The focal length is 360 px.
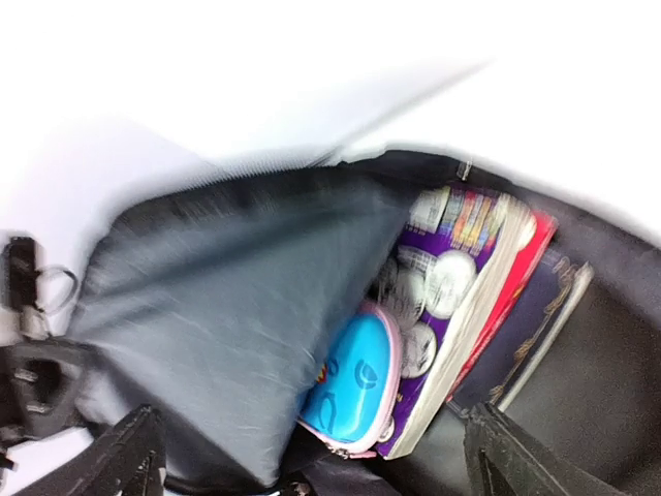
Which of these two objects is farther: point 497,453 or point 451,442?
point 451,442

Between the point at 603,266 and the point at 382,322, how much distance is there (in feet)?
0.552

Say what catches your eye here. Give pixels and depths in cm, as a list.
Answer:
- purple book cover (444, 289): 24.8 cm
- student bag (207, 310): 19.3 cm

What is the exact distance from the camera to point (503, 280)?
0.238m

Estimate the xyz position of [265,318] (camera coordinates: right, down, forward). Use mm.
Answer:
(-32, 40, 197)

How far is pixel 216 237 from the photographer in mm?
194

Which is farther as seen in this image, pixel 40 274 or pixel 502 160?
pixel 502 160

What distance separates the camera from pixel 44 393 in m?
0.167

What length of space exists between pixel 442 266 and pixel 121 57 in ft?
2.060

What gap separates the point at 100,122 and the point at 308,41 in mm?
481

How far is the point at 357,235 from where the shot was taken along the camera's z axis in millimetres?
207

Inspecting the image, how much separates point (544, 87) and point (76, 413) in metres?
0.519

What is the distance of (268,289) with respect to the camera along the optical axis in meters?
0.198

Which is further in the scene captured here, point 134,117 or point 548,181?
point 134,117

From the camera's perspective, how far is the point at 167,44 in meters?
0.482

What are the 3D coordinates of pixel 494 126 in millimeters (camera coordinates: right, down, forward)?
(200, -142, 367)

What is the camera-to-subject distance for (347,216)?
0.684 ft

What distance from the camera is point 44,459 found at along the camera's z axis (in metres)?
0.404
